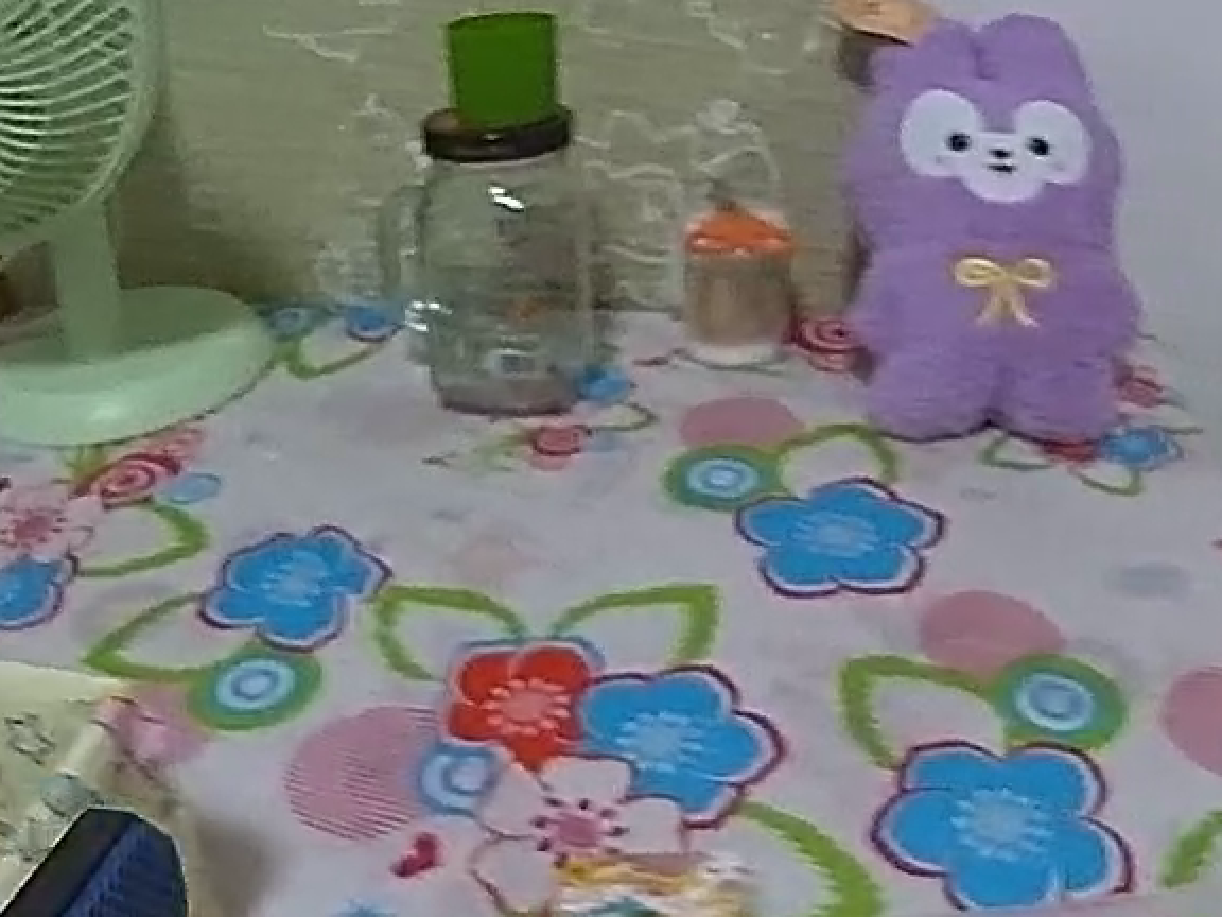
Q1. Which side of the purple plush rabbit would you tap to send it away from the middle of the picture, left or right? Answer in JSON.
A1. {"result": "left"}

Q2. Should the camera pan left to bring the purple plush rabbit to the centre of the shot? Answer in JSON.
A2. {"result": "no"}

